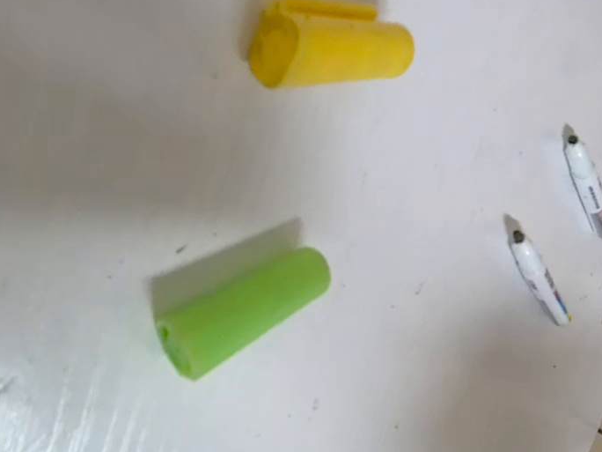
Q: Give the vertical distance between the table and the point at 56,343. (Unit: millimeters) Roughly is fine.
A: approximately 0 millimeters
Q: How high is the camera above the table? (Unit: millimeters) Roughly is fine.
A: approximately 77 millimeters
